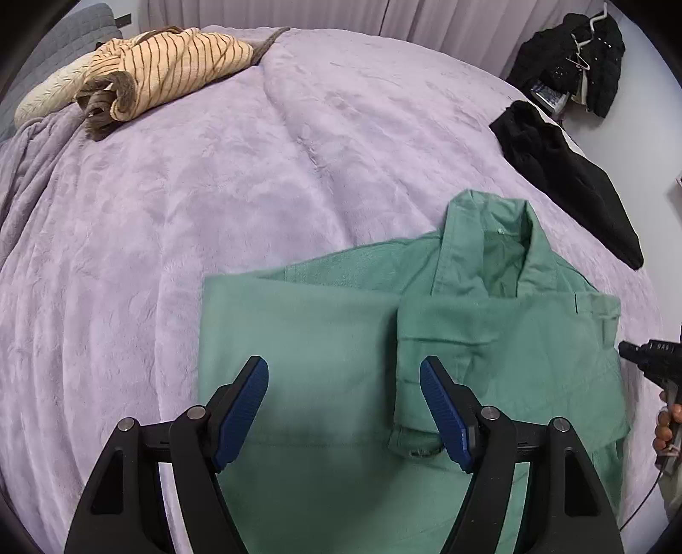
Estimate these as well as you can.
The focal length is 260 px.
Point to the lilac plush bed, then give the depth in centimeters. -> column 213, row 191, 22.7 centimeters
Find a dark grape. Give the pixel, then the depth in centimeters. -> I can't spot any dark grape.
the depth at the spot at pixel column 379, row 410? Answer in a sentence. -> I'd estimate 17.0 centimeters.
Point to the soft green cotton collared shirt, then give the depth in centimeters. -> column 349, row 341, 18.4 centimeters
